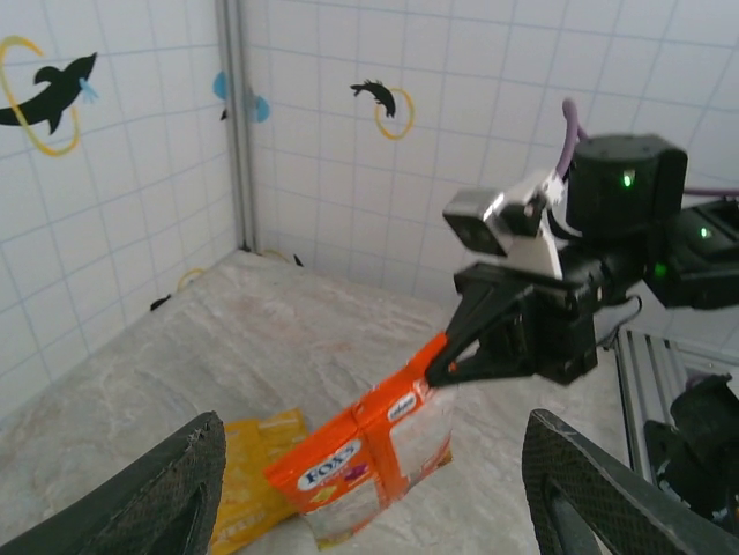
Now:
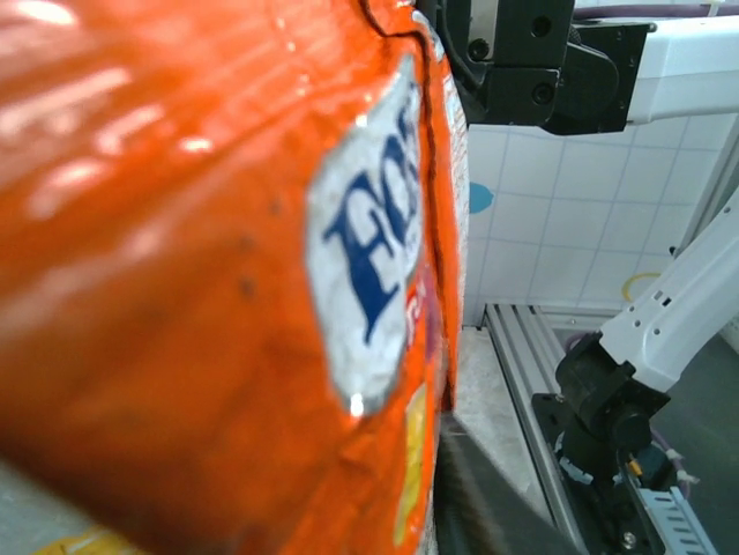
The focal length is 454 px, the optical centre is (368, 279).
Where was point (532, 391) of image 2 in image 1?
[647, 417]
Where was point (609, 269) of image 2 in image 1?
out of view
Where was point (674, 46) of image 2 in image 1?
out of view
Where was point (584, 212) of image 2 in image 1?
out of view
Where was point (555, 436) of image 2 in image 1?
[661, 461]
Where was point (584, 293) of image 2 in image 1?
[731, 340]
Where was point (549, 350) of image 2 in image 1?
[674, 385]
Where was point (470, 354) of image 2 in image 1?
hidden
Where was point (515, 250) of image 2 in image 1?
hidden
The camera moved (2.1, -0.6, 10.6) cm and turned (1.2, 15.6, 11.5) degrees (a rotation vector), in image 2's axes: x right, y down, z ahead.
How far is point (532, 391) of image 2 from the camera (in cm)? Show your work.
In image 1: (647, 417)
Lens distortion: small
With the camera's turn undone = (647, 417) rotated by (-1.2, -15.6, -11.5) degrees = (519, 370)
Parallax in y = 370 - 391 = -21 px
Pixels from centre = 370 - 279 = 91 px
Depth = (focal length · move down - pixels from centre · move ahead) / parallax = (454 · (-0.6) - 91 · 10.6) / (-21) = (-272.4 - 964.6) / (-21) = -1237 / (-21) = 58.9 cm
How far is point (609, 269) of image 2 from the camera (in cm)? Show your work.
In image 1: out of view, so can't triangulate
Estimated depth ≈ 72.8 cm
